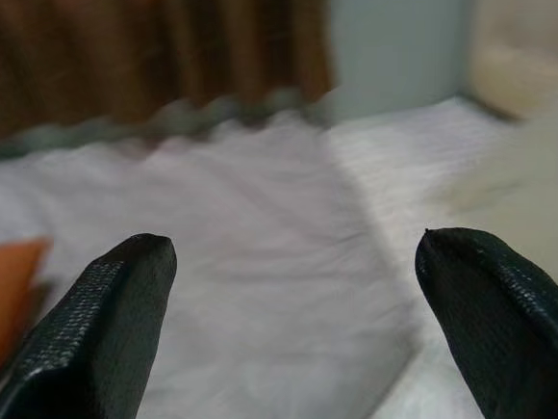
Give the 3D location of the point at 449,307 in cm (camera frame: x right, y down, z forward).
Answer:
(3.8, 2.2, 8.6)

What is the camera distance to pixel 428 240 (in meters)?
0.10

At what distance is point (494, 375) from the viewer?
7.1cm

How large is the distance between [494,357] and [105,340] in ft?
0.22

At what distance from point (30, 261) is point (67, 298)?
536mm

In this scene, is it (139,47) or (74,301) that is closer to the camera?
(74,301)

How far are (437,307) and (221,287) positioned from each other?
1.498 ft

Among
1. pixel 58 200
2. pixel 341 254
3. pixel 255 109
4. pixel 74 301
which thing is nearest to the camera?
pixel 74 301

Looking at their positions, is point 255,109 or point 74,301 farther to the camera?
point 255,109

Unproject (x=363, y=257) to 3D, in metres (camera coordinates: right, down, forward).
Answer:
(0.116, 0.067, 0.537)

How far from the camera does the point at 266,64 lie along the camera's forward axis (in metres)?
0.86

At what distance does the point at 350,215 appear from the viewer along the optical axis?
62.5cm

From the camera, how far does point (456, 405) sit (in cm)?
36.6

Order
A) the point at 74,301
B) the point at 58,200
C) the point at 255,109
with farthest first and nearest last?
the point at 255,109, the point at 58,200, the point at 74,301

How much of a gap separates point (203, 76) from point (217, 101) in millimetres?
91

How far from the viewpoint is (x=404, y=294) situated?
18.80 inches

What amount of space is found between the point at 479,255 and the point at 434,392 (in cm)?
36.5

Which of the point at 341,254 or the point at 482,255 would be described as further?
the point at 341,254

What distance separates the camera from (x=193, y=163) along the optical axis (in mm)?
841

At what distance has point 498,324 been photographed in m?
0.07

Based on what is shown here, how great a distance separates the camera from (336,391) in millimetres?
348

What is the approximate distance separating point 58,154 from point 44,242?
49.9 centimetres

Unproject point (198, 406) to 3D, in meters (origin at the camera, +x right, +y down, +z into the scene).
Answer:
(-0.069, 0.170, 0.329)
